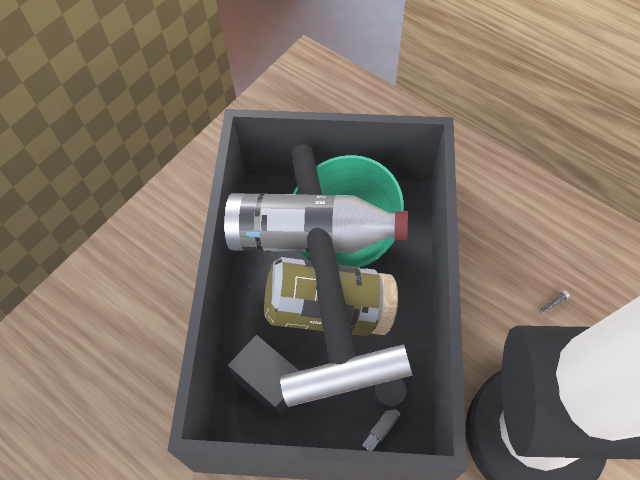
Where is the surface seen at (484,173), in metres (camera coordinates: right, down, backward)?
(0.212, -0.086, -0.845)

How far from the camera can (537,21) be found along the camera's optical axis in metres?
1.07

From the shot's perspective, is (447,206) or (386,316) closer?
(386,316)

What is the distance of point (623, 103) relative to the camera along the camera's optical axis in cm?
107.9

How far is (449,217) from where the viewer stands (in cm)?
67.8

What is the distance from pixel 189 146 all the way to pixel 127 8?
0.23 meters

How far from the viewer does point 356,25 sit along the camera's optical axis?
7.441ft

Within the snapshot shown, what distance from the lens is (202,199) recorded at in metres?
0.84

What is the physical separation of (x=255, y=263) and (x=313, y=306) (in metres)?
0.18

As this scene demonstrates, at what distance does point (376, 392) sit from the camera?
67.1 cm

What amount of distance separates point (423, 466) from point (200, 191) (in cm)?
45.0

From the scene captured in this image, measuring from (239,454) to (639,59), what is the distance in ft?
2.76

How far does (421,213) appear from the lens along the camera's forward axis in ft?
2.68

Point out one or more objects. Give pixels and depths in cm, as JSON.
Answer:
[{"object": "jar", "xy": [302, 300], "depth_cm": 61.8}, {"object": "plug", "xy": [381, 429], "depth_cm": 67.9}]

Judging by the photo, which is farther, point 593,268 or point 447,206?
point 593,268

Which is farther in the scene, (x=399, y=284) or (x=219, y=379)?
(x=399, y=284)

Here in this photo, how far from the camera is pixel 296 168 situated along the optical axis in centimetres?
72.4

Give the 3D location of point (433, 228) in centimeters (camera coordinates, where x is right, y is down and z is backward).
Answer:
(13.7, -1.4, -78.8)
